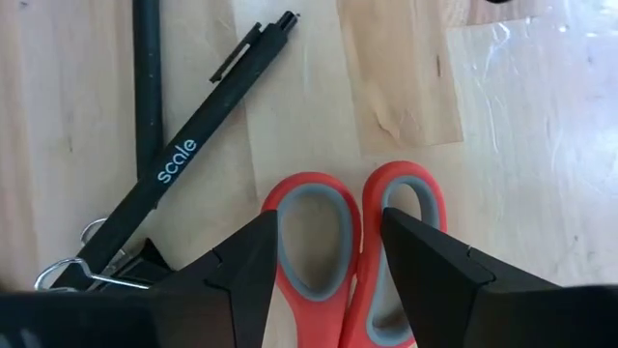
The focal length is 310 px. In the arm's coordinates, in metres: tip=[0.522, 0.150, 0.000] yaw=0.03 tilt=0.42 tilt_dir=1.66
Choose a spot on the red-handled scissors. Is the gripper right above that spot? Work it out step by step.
Red-handled scissors: at (311, 187)
Going straight down, the gripper lands at: (338, 225)
Offset right in the image: about -0.010 m
Offset up in the image: about 0.014 m
Image right, in the arm's axes = (cos(yaw), sin(yaw)) = (cos(0.03), sin(0.03)) = (1.000, 0.030)
Image up, in the arm's axes = (-sin(yaw), cos(yaw)) = (-0.030, 1.000)
Move = offset right * image right + offset up * image up = -0.010 * (1.000, 0.030) + 0.014 * (-0.030, 1.000) = (-0.010, 0.014) m
Goal = tip + move = (0.522, 0.150) + (-0.010, 0.014) = (0.512, 0.164) m
Distance to move = sqrt((-0.010)^2 + 0.014^2) = 0.017 m
Lined up (within 0.02 m)? 0.017 < 0.02, so yes
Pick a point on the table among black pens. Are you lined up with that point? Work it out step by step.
Table among black pens: at (184, 159)
Going straight down, the gripper lands at: (338, 225)
Offset right in the image: about -0.051 m
Offset up in the image: about 0.023 m
Image right, in the arm's axes = (cos(yaw), sin(yaw)) = (cos(0.03), sin(0.03)) = (1.000, 0.030)
Image up, in the arm's axes = (-sin(yaw), cos(yaw)) = (-0.030, 1.000)
Move = offset right * image right + offset up * image up = -0.051 * (1.000, 0.030) + 0.023 * (-0.030, 1.000) = (-0.052, 0.021) m
Goal = tip + move = (0.522, 0.150) + (-0.052, 0.021) = (0.470, 0.171) m
Distance to move = sqrt((-0.052)^2 + 0.021^2) = 0.056 m
Lined up (within 0.02 m)? 0.056 >= 0.02, so no
